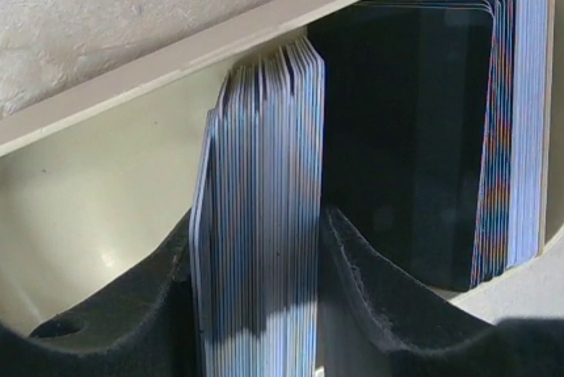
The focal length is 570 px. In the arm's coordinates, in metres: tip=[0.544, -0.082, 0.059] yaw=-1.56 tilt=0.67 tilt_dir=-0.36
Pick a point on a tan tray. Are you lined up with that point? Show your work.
Tan tray: pixel (64, 200)
Going straight down, the gripper lands at: (264, 216)
Error right in the picture ≈ -0.052 m
Error up in the picture ≈ -0.005 m (as if seen from straight overhead; perspective puts the point's pixel above the landing spot)
Picture right, in the arm's axes = (cos(yaw), sin(yaw)) = (cos(-1.56), sin(-1.56)) = (0.011, -1.000)
Picture up, in the arm's axes = (-sin(yaw), cos(yaw)) = (1.000, 0.011)
Move = error right × picture right + error up × picture up = -0.052 × (0.011, -1.000) + (-0.005) × (1.000, 0.011) = (-0.006, 0.052) m
Goal = tip + move = (0.544, -0.082) + (-0.006, 0.052) = (0.538, -0.030) m
Distance to move = √((-0.006)² + 0.052²) = 0.052 m
Lined up (within 0.02 m)? 0.052 ≥ 0.02, so no
